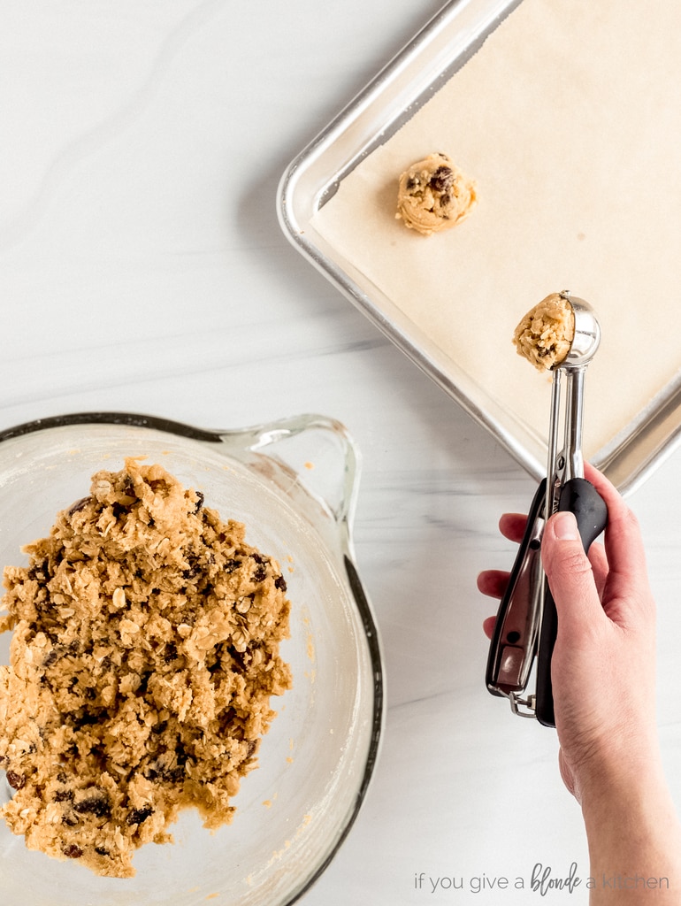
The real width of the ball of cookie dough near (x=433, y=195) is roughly 4.0 centimetres.
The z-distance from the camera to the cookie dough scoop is 51.5 centimetres.
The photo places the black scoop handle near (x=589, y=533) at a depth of 50.1 centimetres.
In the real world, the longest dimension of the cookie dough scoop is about 20.5 centimetres.
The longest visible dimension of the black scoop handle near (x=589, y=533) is 11.5 centimetres.
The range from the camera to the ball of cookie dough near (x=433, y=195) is 55.5 centimetres.
